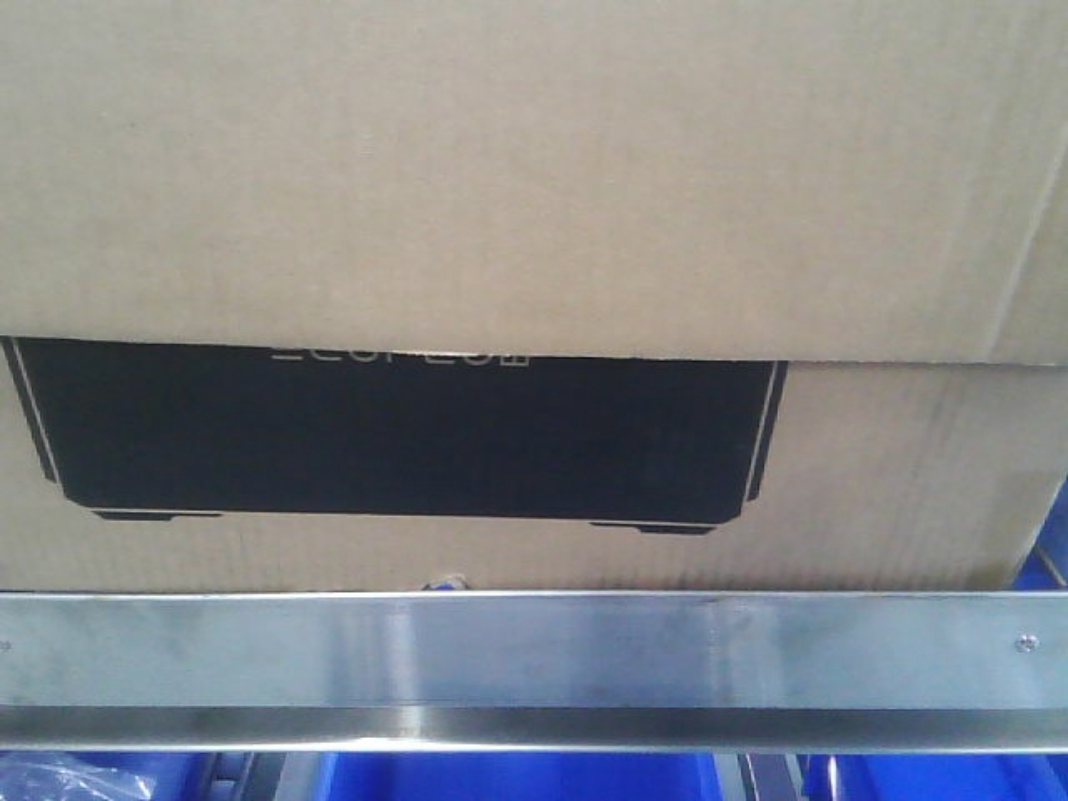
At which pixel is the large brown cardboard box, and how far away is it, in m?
(364, 294), 0.240 m
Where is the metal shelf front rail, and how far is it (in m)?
(324, 664), 0.337 m
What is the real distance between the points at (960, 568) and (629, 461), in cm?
14.0
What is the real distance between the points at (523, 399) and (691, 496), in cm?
7.3
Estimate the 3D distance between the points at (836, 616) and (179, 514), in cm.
25.2
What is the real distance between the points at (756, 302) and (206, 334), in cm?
16.5
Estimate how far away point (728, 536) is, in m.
0.306
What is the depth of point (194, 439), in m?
0.283
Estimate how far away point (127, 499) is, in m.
0.298
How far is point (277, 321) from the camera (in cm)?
24.4
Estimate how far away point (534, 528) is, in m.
0.305
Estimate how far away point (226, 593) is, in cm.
31.9
